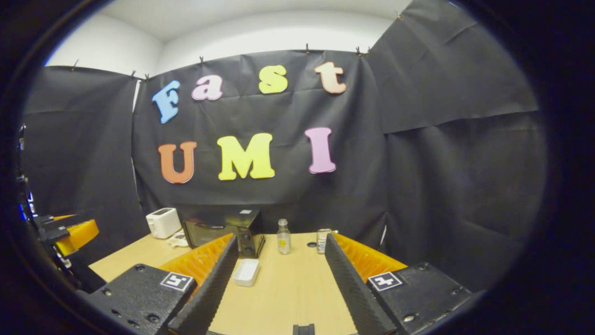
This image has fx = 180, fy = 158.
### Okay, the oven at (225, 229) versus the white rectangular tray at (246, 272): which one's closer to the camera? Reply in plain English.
The white rectangular tray is closer to the camera.

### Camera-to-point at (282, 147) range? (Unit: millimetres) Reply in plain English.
It's about 1077 millimetres away.

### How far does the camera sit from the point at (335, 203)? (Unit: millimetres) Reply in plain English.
Roughly 1071 millimetres from the viewpoint.

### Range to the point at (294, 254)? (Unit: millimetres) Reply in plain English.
Approximately 740 millimetres.

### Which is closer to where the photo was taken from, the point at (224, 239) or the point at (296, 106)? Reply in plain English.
the point at (224, 239)

